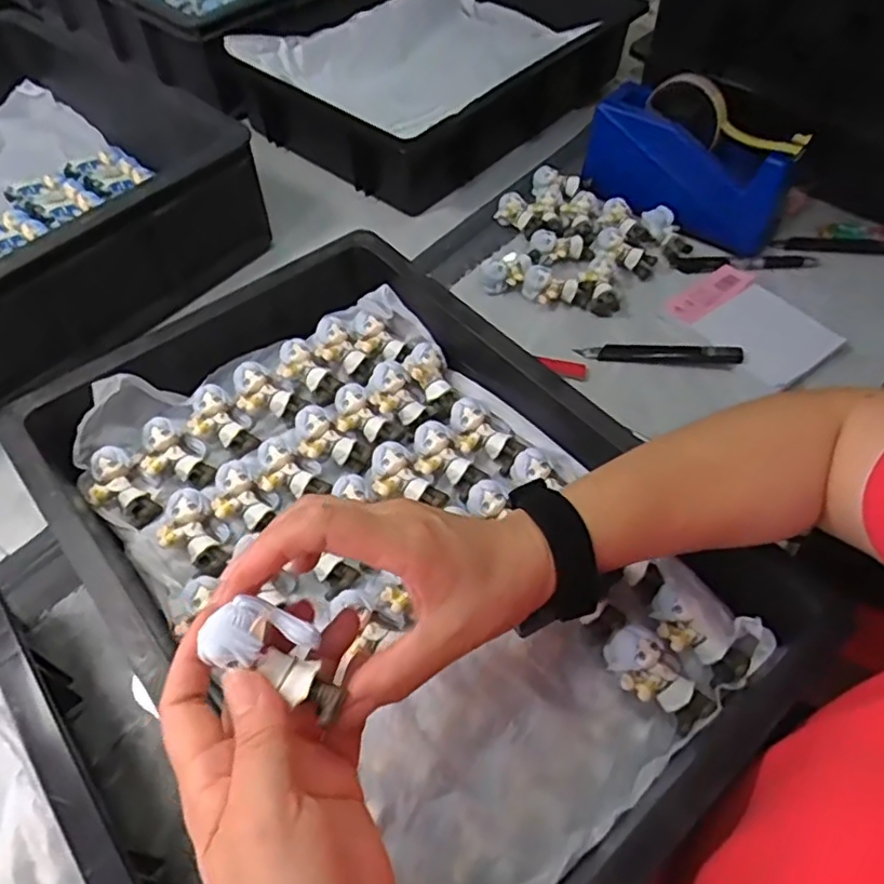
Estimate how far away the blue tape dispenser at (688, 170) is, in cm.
62.1
